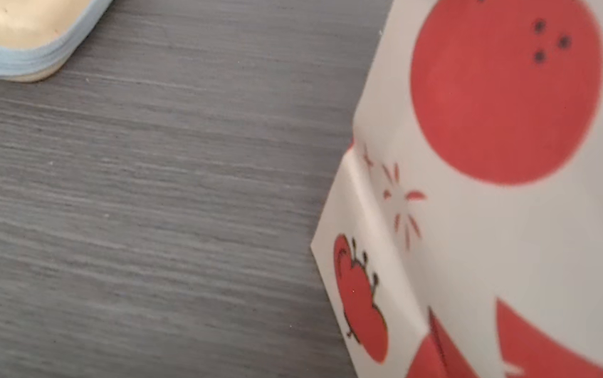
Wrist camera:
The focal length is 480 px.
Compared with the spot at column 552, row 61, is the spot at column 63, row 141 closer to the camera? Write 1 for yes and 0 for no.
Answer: 0
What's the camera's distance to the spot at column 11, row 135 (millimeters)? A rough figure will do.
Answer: about 191 mm
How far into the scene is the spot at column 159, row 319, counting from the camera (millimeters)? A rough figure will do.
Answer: about 165 mm
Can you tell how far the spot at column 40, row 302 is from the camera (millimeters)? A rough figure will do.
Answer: about 157 mm
